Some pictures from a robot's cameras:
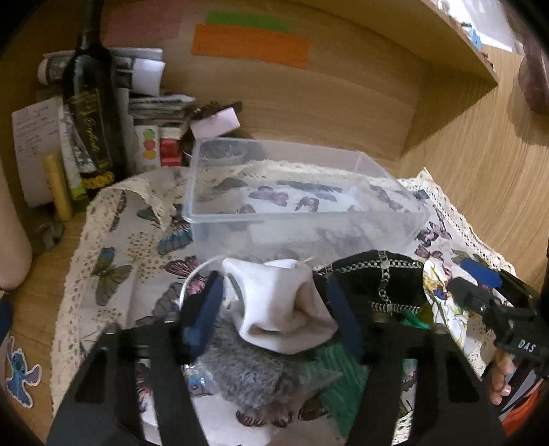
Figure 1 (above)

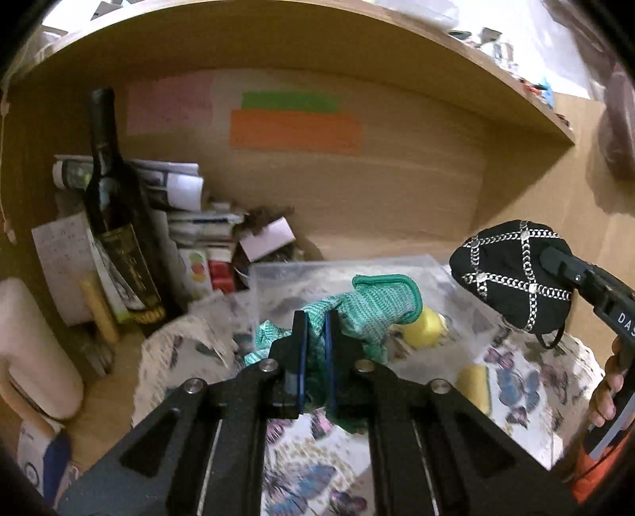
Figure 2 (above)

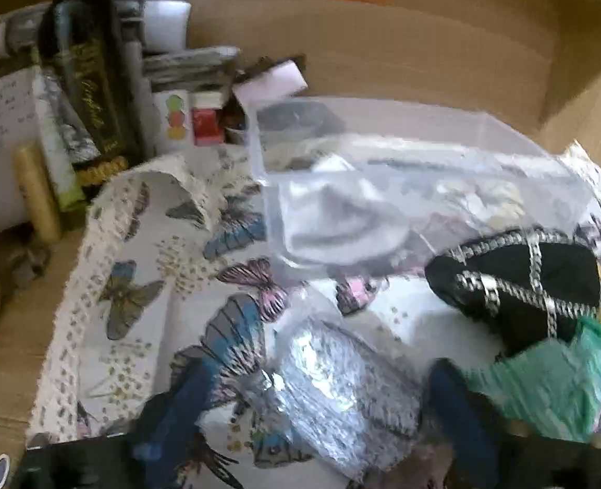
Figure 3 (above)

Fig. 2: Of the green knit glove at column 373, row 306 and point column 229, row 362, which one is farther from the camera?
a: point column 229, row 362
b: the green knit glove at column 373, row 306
a
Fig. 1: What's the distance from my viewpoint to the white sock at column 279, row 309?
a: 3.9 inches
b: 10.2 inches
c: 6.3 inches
a
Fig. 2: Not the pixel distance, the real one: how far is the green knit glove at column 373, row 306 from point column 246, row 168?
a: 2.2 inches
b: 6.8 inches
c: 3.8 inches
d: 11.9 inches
d
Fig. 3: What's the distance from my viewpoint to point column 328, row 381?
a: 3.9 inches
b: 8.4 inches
a
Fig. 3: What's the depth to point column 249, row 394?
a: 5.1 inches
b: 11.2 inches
a
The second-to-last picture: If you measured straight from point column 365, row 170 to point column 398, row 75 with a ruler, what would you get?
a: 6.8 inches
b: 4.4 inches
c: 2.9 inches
a
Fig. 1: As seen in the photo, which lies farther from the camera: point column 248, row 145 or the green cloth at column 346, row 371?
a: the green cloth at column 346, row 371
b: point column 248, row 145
b
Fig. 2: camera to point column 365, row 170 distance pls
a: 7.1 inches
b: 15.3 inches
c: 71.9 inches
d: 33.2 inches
b
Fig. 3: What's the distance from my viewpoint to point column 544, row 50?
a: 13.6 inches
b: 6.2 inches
a
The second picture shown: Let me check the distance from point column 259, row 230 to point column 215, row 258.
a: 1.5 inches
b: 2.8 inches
b
